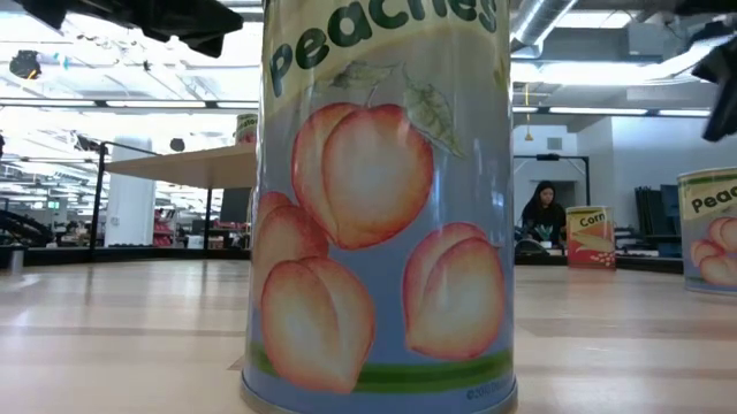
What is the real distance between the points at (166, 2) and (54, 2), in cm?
13.1
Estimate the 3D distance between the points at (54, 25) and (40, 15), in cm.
1.6
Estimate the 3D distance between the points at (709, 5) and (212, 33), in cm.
43.3
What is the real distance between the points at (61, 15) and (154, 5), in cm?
14.4
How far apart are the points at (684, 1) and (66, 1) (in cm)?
55.5
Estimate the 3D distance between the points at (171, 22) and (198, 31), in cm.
2.4
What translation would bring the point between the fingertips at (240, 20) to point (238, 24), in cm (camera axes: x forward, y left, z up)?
-0.2, 0.1, -0.5
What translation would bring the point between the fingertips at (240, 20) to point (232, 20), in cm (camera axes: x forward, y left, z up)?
-0.4, 0.6, -0.2
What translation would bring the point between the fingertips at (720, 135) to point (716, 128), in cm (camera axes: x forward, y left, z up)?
1.2, -0.8, 0.8
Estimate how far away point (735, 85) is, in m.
0.30
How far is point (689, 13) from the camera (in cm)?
31.2
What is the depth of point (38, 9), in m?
0.37
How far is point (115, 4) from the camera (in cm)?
35.2
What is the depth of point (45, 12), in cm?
37.8
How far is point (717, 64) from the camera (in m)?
0.31
